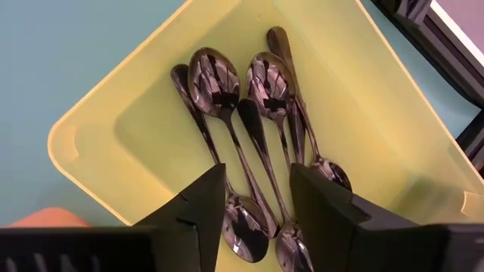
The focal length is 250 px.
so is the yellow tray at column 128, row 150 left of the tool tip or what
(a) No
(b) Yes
(b)
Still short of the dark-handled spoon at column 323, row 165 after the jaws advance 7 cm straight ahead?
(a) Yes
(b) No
(a)
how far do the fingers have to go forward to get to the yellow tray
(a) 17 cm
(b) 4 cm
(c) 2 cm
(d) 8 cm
(d)
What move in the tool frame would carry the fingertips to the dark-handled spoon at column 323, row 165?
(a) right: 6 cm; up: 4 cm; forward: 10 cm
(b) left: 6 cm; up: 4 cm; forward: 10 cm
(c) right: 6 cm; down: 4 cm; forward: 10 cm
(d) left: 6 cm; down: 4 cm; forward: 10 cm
(c)
